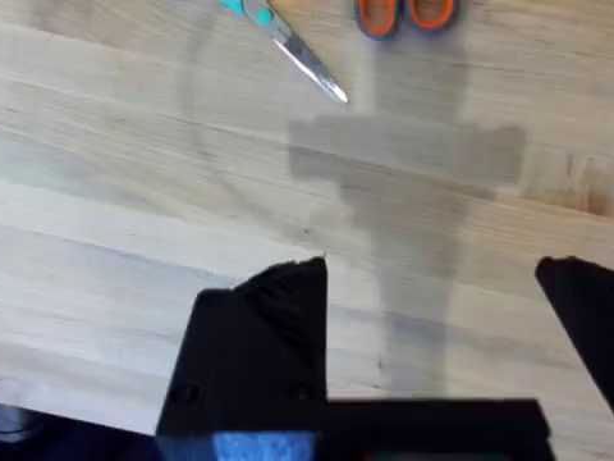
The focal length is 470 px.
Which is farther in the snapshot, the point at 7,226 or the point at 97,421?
the point at 97,421

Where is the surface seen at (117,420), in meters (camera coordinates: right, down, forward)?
(-0.216, 0.216, 0.537)

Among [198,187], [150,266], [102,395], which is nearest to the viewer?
[198,187]

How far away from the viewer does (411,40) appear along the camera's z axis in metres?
0.36

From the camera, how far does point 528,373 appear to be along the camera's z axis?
0.46m

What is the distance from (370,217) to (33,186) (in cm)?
31.4

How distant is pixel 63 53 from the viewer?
1.311 ft

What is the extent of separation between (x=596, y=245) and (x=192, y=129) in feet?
1.22

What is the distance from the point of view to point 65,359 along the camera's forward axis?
20.22 inches

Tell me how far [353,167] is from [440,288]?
5.63 inches

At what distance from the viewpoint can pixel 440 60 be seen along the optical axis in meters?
0.37

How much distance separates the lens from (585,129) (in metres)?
0.37

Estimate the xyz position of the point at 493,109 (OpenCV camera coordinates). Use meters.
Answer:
(0.152, -0.099, 0.375)

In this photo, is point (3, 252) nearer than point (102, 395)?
Yes

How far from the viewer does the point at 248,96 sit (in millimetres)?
394

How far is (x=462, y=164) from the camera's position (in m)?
0.39

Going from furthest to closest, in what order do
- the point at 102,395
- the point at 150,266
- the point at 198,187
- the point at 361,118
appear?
the point at 102,395, the point at 150,266, the point at 198,187, the point at 361,118

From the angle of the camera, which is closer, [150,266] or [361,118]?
[361,118]

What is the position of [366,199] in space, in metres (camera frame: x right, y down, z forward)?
(0.053, -0.028, 0.413)

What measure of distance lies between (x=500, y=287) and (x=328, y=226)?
17.1 cm

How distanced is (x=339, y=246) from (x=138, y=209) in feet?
0.62

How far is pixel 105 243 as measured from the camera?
458 mm

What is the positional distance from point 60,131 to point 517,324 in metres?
0.46
